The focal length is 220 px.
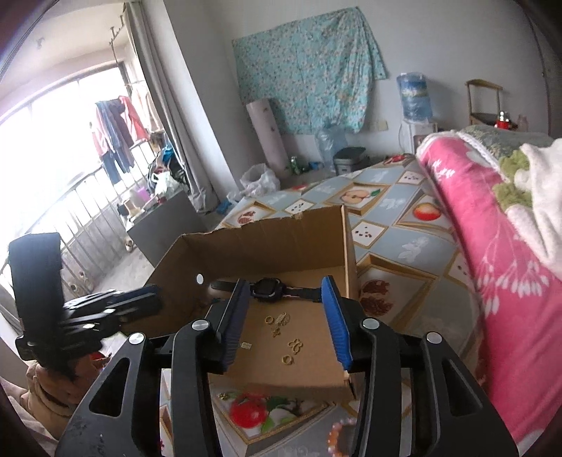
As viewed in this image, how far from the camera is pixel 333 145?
1620 millimetres

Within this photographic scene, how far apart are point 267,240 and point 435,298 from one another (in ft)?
0.822

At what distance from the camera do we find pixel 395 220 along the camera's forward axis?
35.8 cm

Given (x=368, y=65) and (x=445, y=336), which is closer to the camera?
(x=445, y=336)

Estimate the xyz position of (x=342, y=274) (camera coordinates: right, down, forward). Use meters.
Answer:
(0.083, 0.064, 0.314)

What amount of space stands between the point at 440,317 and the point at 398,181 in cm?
34.2

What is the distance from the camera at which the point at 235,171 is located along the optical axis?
173.3cm

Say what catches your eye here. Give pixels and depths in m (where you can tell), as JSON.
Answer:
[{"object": "fruit-patterned cover", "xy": [403, 225], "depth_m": 0.338}, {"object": "folded pink blanket", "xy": [492, 246]}]

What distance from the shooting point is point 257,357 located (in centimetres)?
24.6

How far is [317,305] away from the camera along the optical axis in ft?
0.940

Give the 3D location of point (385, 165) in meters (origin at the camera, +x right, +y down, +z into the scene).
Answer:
(0.271, -0.181, 0.533)

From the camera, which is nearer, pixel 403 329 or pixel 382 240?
pixel 403 329

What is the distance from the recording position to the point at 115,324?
11.7 centimetres

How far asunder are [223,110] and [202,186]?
0.676m

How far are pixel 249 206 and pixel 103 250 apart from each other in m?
2.203

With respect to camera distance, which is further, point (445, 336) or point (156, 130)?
point (156, 130)

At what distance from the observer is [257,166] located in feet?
5.906

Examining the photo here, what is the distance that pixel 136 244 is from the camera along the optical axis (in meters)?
1.256
